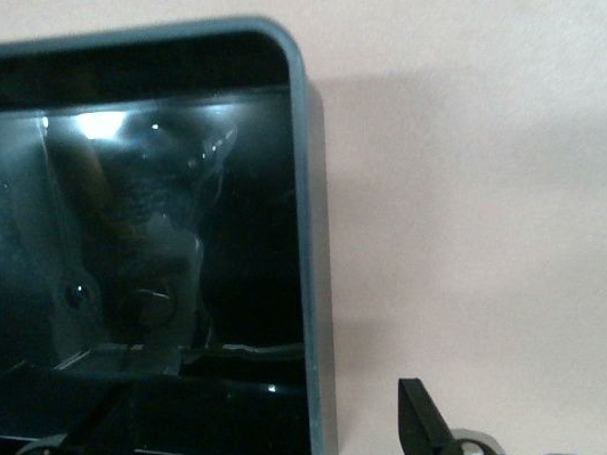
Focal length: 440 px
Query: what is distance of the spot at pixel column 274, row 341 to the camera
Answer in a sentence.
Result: The spot at pixel column 274, row 341 is at a depth of 25.6 cm.
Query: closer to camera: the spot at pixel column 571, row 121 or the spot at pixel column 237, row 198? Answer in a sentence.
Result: Of the spot at pixel column 237, row 198 and the spot at pixel column 571, row 121, the one nearer the lens is the spot at pixel column 571, row 121.
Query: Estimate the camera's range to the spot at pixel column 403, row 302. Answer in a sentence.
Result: Relative to the camera, the spot at pixel column 403, row 302 sits at a depth of 23.3 cm.
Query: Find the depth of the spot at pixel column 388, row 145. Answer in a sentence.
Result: Relative to the camera, the spot at pixel column 388, row 145 sits at a depth of 21.6 cm.
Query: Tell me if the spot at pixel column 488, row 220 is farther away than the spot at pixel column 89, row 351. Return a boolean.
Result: false
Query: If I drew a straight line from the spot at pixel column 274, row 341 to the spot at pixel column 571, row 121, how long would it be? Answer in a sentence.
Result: The estimated distance from the spot at pixel column 571, row 121 to the spot at pixel column 274, row 341 is 18.8 cm.
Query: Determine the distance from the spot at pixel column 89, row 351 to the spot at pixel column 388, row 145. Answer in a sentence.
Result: The distance from the spot at pixel column 89, row 351 to the spot at pixel column 388, row 145 is 22.9 cm.
